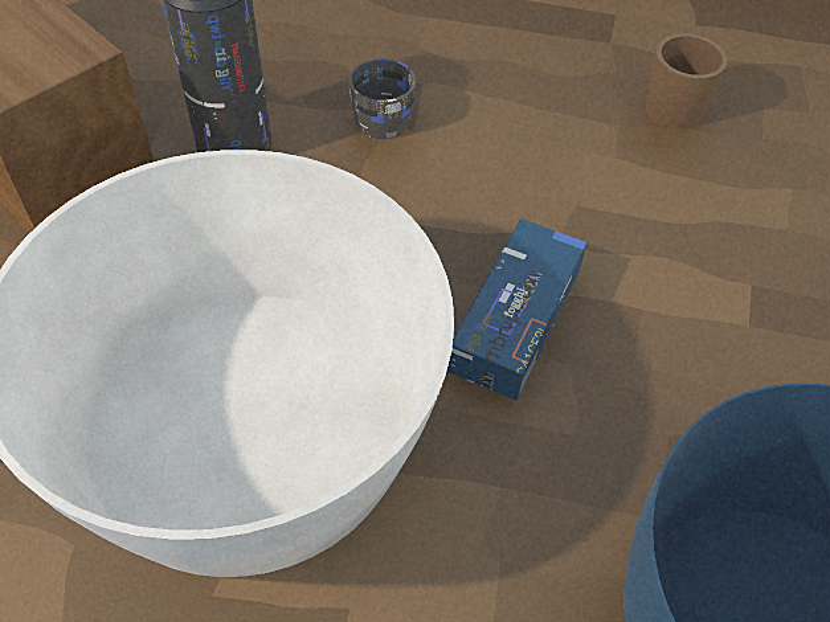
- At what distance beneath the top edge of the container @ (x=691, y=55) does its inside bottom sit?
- 4.8 centimetres
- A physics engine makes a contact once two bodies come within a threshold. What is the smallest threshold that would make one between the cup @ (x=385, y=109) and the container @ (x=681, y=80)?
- 17.2 centimetres
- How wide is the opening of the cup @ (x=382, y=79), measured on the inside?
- 4.3 centimetres
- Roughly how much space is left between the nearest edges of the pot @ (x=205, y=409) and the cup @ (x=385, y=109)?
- 13.6 centimetres
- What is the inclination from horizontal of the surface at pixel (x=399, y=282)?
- 78°
